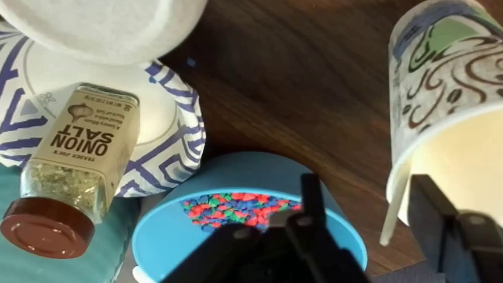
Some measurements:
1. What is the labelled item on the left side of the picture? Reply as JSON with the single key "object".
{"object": "onion salt jar"}
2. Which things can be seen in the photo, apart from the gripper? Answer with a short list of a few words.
onion salt jar, blue container of colourful bits, patterned cup, white dish, blue-and-white patterned dish
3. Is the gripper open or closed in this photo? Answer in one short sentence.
The gripper is open.
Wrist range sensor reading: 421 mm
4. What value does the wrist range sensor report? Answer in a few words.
421 mm
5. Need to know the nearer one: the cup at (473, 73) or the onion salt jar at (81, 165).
the cup
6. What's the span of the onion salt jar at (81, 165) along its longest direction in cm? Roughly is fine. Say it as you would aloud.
twelve centimetres
